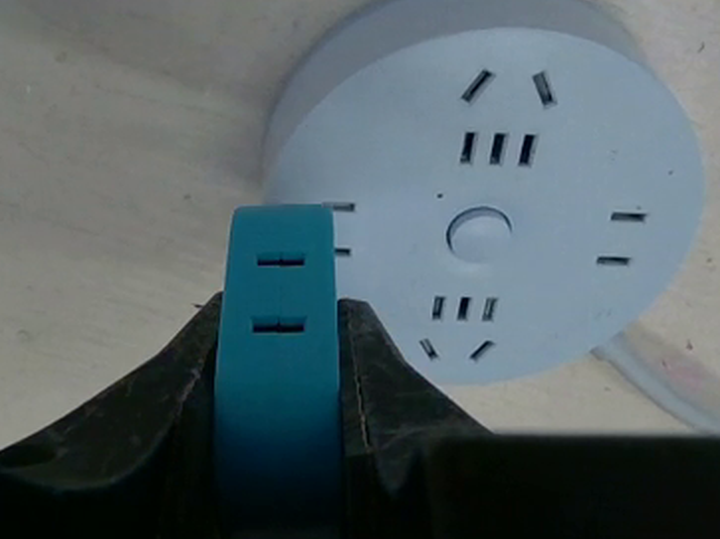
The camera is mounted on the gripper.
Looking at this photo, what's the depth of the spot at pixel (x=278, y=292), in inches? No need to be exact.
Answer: 4 in from the camera.
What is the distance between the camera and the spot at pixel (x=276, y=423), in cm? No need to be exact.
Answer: Maybe 10 cm.
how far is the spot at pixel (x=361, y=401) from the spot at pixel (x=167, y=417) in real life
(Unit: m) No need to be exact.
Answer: That's roughly 0.02 m.
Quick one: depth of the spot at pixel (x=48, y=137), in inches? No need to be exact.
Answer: The camera is 7 in from the spot at pixel (x=48, y=137).
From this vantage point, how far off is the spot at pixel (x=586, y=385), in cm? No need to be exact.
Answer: It's 26 cm away.
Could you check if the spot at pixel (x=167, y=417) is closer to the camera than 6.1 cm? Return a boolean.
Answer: false
